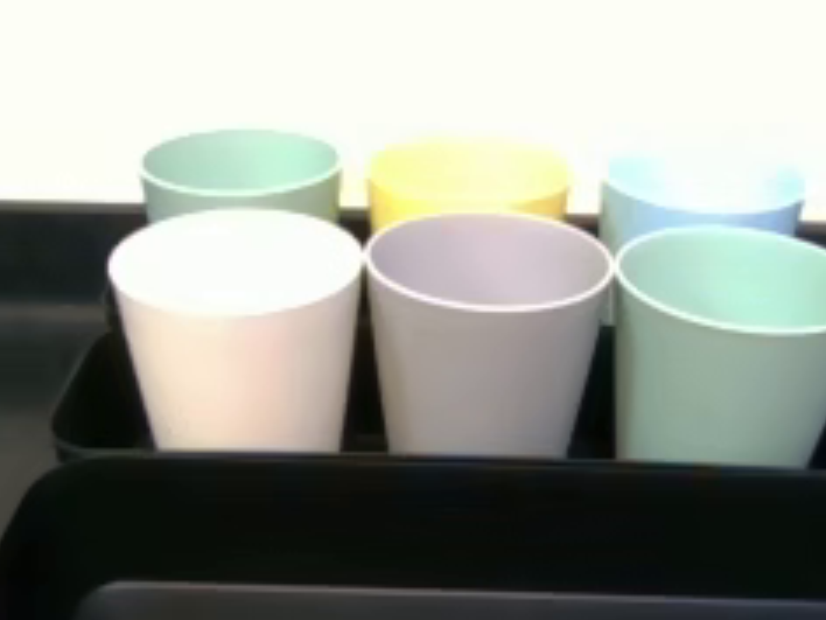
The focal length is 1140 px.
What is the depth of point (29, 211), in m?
0.497
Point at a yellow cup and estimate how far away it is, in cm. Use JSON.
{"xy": [435, 176], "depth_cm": 45.6}
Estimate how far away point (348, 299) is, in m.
0.337
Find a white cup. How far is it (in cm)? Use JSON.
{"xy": [236, 278], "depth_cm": 36.0}
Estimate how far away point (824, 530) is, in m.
0.332
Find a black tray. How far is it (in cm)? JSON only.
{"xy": [257, 614], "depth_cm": 33.7}
